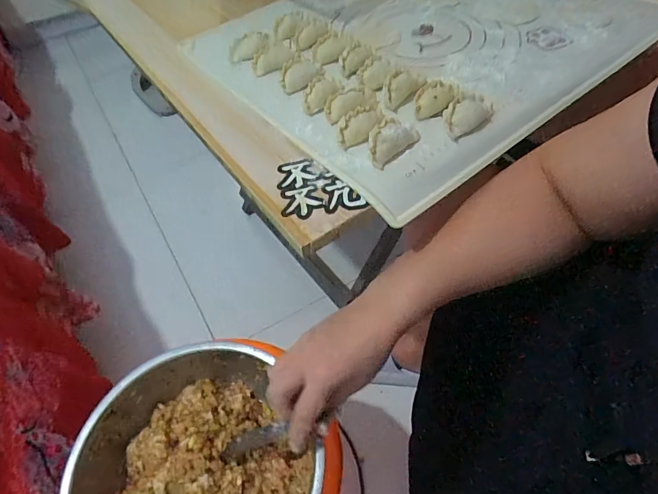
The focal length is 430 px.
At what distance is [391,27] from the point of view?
54.3 centimetres

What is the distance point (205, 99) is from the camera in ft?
1.513

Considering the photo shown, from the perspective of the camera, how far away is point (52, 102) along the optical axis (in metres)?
1.370

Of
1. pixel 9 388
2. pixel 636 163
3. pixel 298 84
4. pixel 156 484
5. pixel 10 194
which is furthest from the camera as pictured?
pixel 10 194

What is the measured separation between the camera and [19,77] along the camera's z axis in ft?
4.261

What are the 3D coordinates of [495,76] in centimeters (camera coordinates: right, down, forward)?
(18.0, -18.4, 46.6)

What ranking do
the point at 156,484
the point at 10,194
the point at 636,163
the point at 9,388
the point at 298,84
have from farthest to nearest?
the point at 10,194, the point at 9,388, the point at 298,84, the point at 156,484, the point at 636,163

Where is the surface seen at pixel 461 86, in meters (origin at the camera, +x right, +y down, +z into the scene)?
(0.137, -0.165, 0.446)

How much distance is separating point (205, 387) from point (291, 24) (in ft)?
1.461

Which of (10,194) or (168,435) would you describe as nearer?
(168,435)

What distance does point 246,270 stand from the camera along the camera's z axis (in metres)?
0.993

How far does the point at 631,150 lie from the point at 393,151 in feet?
0.616

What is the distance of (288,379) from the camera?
37.2cm

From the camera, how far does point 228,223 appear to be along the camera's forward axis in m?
0.937

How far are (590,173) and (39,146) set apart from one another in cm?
125.8

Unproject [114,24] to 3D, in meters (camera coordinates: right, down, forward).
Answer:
(-0.289, -0.300, 0.582)

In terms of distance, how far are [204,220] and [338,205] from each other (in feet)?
2.070

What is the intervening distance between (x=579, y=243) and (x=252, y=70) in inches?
15.29

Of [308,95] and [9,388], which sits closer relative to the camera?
[308,95]

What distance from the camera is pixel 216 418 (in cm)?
45.3

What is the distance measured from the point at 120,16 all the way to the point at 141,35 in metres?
0.062

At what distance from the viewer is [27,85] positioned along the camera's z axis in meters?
1.318

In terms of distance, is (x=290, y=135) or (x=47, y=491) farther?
(x=47, y=491)
